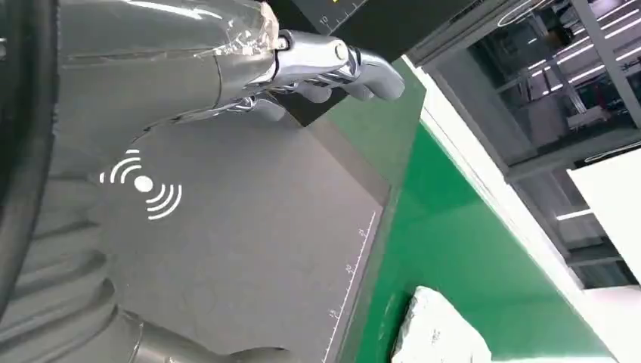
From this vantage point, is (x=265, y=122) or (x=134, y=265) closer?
(x=134, y=265)

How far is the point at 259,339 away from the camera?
26.4 cm

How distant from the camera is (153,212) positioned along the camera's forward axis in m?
0.24

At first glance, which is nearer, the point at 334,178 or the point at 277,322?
the point at 277,322

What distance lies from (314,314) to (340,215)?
0.377ft

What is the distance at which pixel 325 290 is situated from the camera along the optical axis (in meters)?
0.33

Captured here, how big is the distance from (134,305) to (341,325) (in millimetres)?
194

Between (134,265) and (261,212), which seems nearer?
(134,265)

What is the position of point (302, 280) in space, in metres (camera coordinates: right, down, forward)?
(-0.023, 0.095, 0.314)

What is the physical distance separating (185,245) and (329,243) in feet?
0.50

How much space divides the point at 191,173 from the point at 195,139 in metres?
0.03

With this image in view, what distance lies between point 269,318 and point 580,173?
2.63m

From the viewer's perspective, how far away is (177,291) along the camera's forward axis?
0.766 feet

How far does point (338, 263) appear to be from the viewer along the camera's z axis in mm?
352

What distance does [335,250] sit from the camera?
0.36m

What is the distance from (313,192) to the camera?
0.36 m

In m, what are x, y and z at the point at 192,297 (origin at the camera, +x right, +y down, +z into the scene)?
(-0.100, 0.085, 0.239)

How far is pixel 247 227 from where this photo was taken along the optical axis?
29.3 cm

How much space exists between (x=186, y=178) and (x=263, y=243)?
89mm

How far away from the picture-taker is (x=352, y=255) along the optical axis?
0.37m

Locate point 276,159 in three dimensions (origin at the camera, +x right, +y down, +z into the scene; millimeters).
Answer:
(-53, -25, 343)
